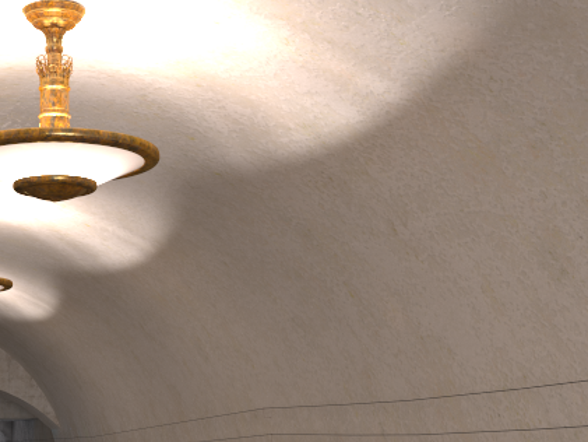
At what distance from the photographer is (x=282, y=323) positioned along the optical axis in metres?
9.67

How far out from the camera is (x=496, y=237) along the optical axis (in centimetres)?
654

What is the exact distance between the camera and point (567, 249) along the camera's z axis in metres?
6.11

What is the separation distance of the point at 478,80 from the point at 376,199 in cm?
169

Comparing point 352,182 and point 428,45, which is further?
point 352,182

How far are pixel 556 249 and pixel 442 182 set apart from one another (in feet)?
2.40

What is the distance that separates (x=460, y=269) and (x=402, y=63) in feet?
5.29

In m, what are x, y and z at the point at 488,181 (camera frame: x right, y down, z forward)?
(0.96, -0.20, 6.25)

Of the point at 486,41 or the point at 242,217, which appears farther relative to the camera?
the point at 242,217

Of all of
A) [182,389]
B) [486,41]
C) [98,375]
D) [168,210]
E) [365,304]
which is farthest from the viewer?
[98,375]

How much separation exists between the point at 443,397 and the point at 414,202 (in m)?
1.58

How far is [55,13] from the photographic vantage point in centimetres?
592

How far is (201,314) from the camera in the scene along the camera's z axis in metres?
11.1

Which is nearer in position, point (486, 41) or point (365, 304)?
point (486, 41)

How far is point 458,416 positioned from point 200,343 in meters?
4.32

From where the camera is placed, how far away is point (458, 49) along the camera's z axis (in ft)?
18.1

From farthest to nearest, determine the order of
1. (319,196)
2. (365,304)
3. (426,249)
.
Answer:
1. (365,304)
2. (319,196)
3. (426,249)

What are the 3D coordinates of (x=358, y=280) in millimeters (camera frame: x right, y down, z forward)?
(418, 390, 8144)

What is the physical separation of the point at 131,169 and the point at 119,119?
190cm

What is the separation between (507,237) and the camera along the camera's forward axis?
6.45 metres

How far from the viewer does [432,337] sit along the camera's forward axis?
7728 mm

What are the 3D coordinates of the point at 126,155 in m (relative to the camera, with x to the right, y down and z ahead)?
(-0.78, -0.30, 5.76)

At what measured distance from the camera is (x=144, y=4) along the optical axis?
5.99 m
